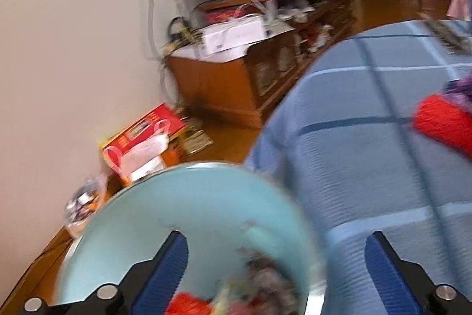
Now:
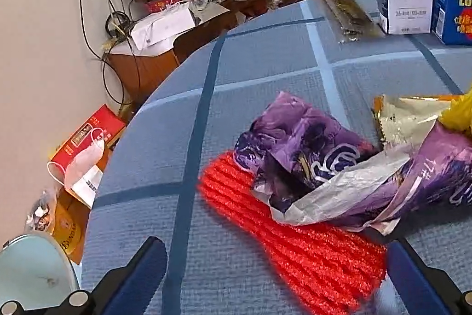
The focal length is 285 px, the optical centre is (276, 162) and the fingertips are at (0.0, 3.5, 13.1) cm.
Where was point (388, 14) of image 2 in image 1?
out of view
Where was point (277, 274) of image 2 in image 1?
out of view
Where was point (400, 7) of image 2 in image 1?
out of view
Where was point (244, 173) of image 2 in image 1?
[449, 105]
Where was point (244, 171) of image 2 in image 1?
[449, 104]
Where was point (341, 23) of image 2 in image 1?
[446, 40]
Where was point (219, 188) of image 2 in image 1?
[435, 113]
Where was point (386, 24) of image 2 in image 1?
out of view
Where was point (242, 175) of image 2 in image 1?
[448, 106]
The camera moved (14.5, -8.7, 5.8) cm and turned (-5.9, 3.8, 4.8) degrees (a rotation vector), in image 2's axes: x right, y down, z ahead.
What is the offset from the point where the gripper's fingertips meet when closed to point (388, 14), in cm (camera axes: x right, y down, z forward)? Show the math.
Same point in image 1: out of view, so can't triangulate
Depth ≈ 25.5 cm
Right of the camera ≈ 11.9 cm
Down from the camera ≈ -15.7 cm
From the fingertips = (right, down, depth) - fingertips = (11.9, -15.7, 25.5) - (0.0, 3.5, 13.1) = (11.9, -19.2, 12.4) cm
Would the fingertips close on that exact spot? no
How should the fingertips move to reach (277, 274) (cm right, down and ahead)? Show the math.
Same point in image 1: out of view, so can't triangulate
Depth ≈ 13.6 cm
Right of the camera ≈ 0.1 cm
Down from the camera ≈ 5.6 cm
From the fingertips = (right, down, depth) - fingertips = (0.1, 5.6, 13.6) - (0.0, 3.5, 13.1) = (0.1, 2.1, 0.5) cm
Would the fingertips close on that exact spot? no
